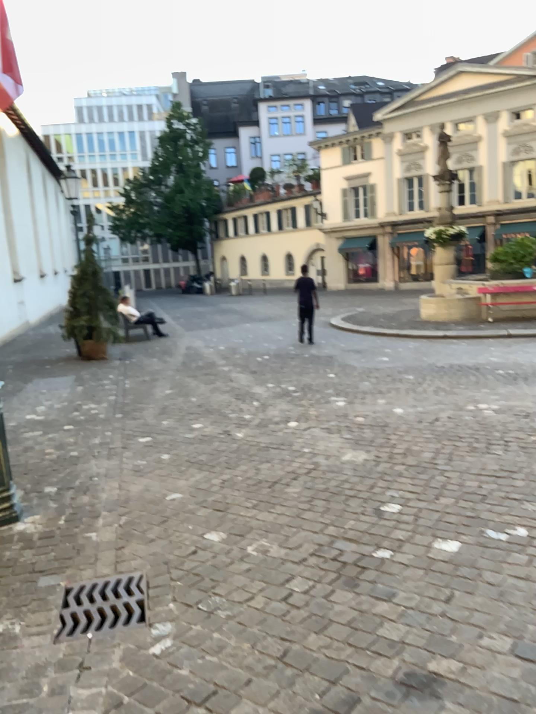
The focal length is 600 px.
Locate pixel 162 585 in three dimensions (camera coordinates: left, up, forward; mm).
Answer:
(481, -1085, 2742)

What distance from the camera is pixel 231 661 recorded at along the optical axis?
2.14m

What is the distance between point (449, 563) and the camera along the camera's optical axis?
2760 mm

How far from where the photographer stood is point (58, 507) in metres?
3.87

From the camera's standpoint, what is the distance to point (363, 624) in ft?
7.60

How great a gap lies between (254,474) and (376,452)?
0.99 metres

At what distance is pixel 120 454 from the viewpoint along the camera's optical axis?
499cm

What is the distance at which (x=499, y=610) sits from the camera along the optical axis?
7.71ft

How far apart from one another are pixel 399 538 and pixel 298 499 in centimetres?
82

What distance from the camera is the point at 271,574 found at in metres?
2.77

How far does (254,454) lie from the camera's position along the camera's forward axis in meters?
4.74

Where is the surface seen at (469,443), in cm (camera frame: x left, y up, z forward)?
(-156, -73, 461)

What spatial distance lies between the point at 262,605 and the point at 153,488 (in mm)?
1807

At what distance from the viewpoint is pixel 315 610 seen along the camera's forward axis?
2.44 meters

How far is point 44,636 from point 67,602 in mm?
258

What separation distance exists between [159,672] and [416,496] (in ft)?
6.62

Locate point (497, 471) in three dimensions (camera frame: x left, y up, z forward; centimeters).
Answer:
(-152, -81, 396)
